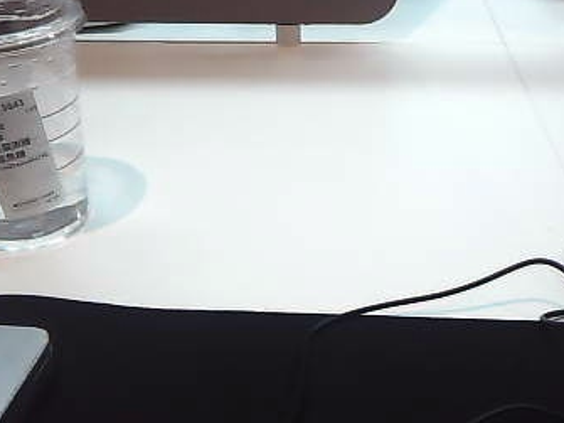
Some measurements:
How much distance separates the camera from the point at (x=78, y=420)?
about 12 inches

Estimate the camera's range to the point at (x=288, y=415).
about 12 inches

At what distance from the camera does the point at (x=283, y=206) appear?
about 18 inches

Next, the distance between the point at (x=334, y=91) and the point at (x=288, y=415).
about 14 inches

In terms of depth, which comes first from the camera: the point at (x=212, y=157) or the point at (x=202, y=275)?
the point at (x=202, y=275)

Camera-to-point at (x=162, y=155) range?
about 21 inches

does the point at (x=334, y=91) sit further than 10 inches away from the lens
yes

